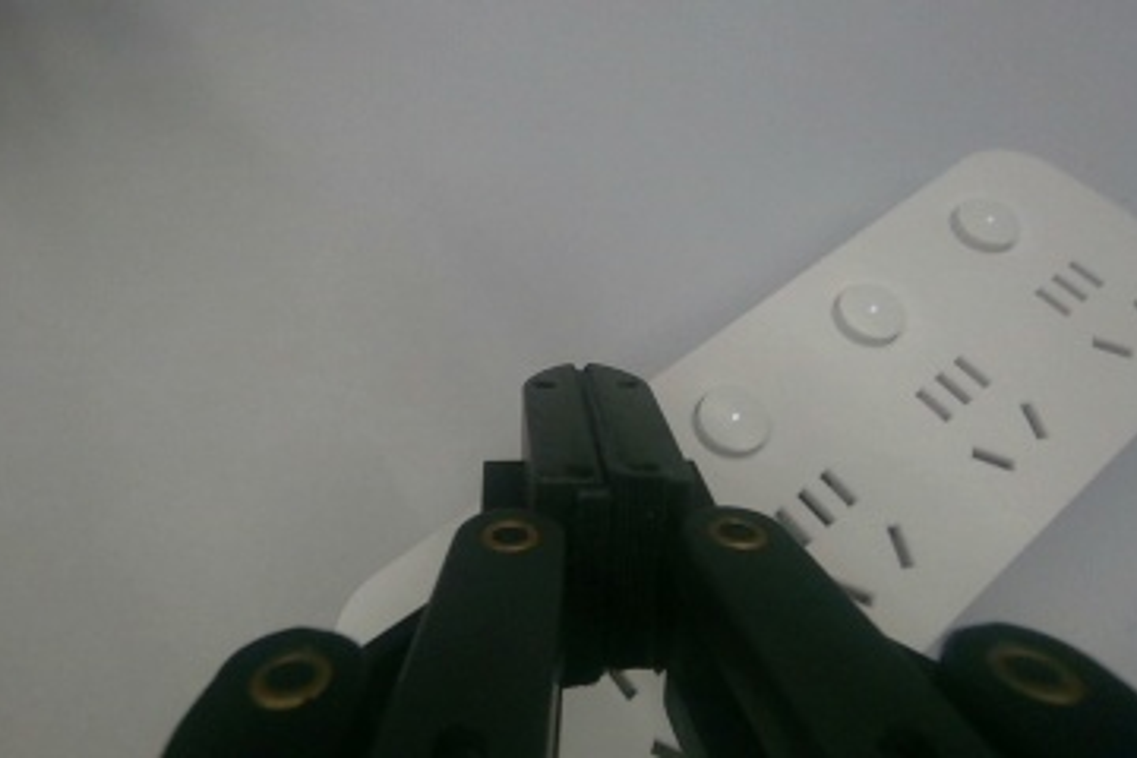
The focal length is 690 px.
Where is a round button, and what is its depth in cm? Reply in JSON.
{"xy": [986, 228], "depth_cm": 15.6}
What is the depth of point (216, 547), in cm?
15.2
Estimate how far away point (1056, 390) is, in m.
0.138
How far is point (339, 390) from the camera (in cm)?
17.1
